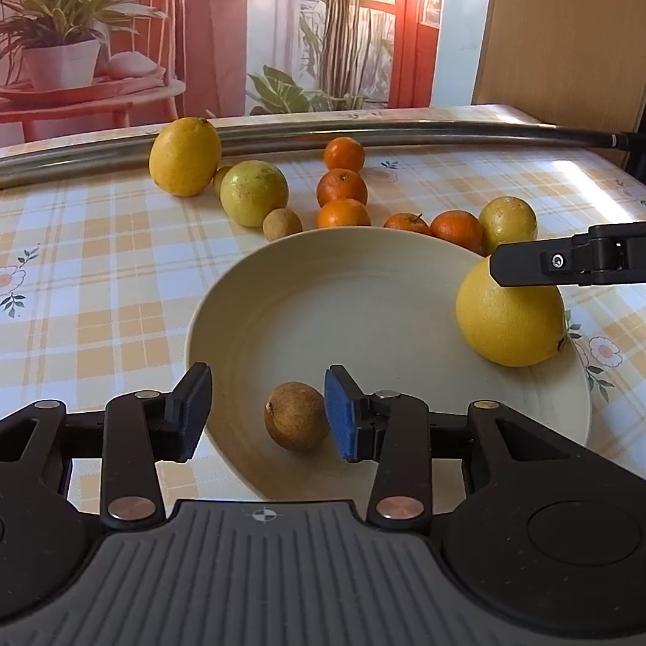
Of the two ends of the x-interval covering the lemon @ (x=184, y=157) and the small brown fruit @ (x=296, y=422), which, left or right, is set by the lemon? Left.
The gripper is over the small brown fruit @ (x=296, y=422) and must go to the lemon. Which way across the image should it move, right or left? Left.
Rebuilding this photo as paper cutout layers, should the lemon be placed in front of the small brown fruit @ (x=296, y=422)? No.
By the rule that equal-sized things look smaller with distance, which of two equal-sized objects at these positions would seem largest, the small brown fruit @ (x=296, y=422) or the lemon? The small brown fruit.
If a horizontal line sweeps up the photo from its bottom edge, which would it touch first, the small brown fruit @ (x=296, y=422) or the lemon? The small brown fruit.
